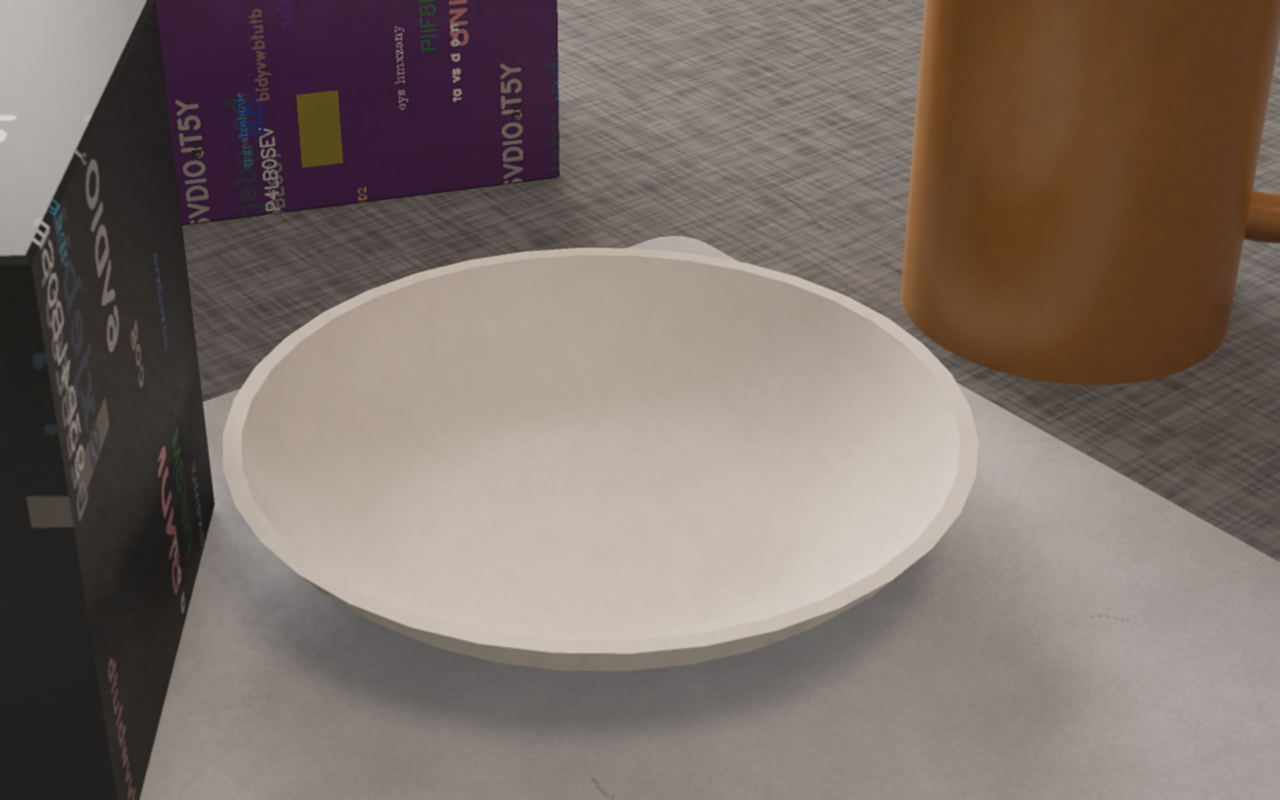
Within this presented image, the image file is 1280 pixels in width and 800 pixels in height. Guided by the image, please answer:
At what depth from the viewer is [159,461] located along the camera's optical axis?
318 millimetres

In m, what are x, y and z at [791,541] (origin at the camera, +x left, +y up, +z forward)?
(-0.025, -0.024, 0.353)

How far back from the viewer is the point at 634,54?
54.6cm

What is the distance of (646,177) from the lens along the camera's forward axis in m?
0.483

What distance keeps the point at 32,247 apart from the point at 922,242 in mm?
211

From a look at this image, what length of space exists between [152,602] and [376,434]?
2.73 inches

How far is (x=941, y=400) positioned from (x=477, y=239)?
136 mm

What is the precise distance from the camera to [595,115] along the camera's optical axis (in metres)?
0.512

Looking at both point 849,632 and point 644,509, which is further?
point 644,509

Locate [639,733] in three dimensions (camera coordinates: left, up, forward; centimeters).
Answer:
(0.0, -5.0, 31.7)

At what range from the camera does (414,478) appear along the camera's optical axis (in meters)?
0.367

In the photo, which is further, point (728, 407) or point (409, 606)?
point (728, 407)

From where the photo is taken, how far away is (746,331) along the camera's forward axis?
1.284ft

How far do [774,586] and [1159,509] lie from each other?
76 millimetres

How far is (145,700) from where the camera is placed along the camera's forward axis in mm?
307

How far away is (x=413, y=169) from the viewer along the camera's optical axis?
0.469m
